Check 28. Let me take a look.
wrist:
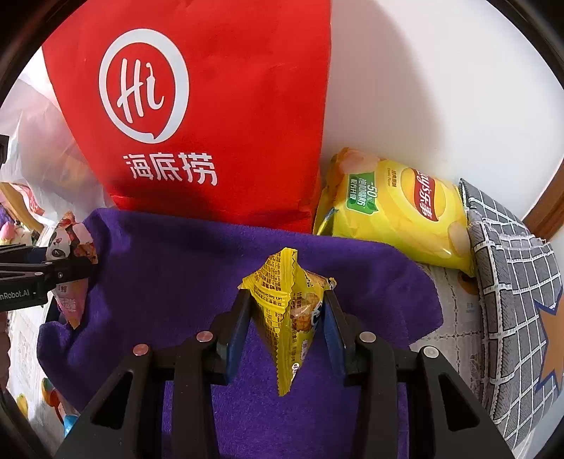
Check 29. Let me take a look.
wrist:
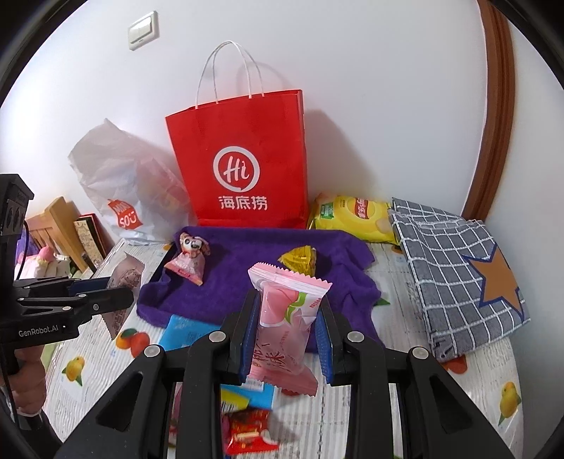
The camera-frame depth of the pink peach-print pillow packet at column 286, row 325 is 10 cm.
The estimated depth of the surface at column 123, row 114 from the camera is 36 cm.
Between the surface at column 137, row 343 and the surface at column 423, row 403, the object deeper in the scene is the surface at column 137, row 343.
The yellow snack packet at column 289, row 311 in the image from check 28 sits 9 cm from the camera.
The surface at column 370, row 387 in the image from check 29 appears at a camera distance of 5 cm.
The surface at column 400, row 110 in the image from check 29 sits 33 cm from the camera.
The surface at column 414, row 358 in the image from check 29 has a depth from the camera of 6 cm.
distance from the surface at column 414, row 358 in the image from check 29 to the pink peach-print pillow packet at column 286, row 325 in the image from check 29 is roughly 6 cm
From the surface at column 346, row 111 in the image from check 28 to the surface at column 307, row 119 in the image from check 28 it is 13 cm.
